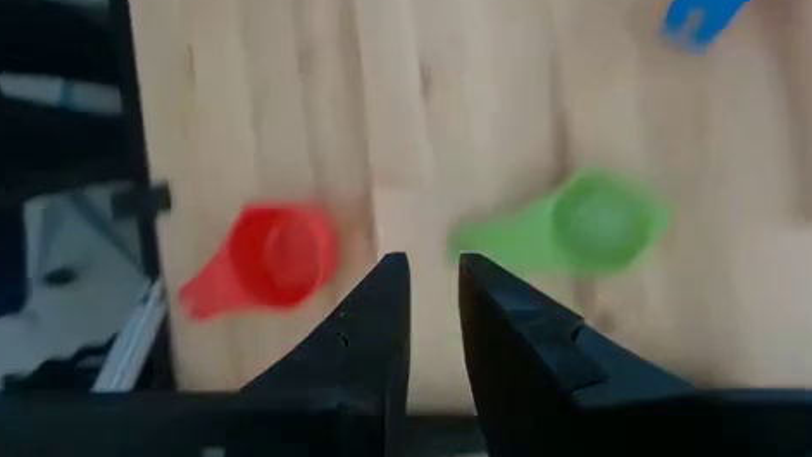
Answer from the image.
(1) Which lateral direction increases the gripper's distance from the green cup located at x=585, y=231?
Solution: left
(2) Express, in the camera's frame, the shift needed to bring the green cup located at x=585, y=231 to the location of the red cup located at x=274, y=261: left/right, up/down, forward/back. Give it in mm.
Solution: 205 millimetres to the left, then 28 millimetres down, then 72 millimetres forward
